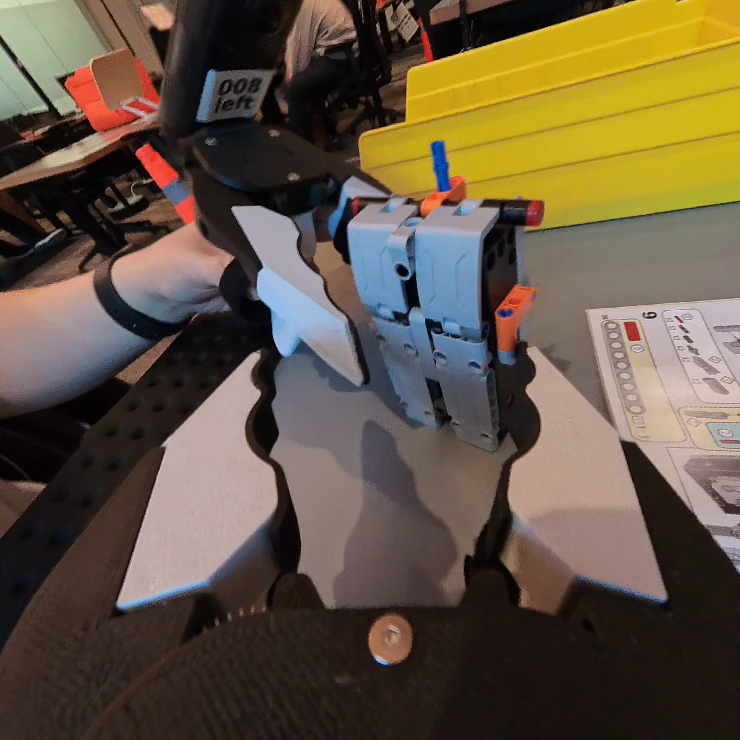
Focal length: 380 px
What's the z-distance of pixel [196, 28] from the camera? 16.3 cm
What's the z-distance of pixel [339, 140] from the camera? 350.0 cm
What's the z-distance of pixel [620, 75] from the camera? 21.4 cm
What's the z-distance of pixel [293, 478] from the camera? 21.1 cm
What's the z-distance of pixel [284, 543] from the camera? 7.4 cm
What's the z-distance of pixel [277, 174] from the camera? 20.0 cm
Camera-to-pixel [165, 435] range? 23.6 cm
